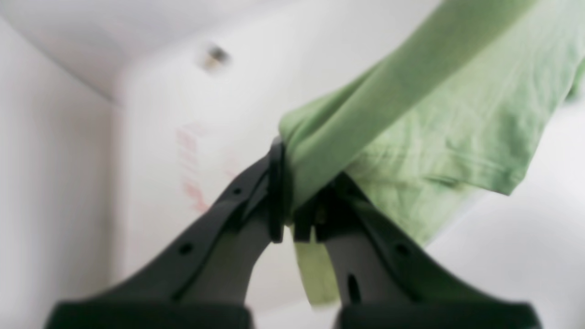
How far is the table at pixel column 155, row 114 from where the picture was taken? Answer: It's about 51.0 cm away.
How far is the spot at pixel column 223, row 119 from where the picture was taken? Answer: It's about 44.6 cm away.
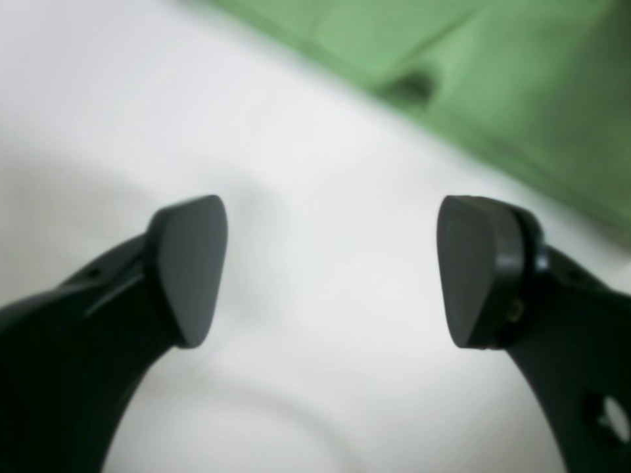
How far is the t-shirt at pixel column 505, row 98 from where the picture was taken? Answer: It's about 22.2 cm away.
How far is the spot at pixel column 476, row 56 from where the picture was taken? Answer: It's about 22.5 cm away.
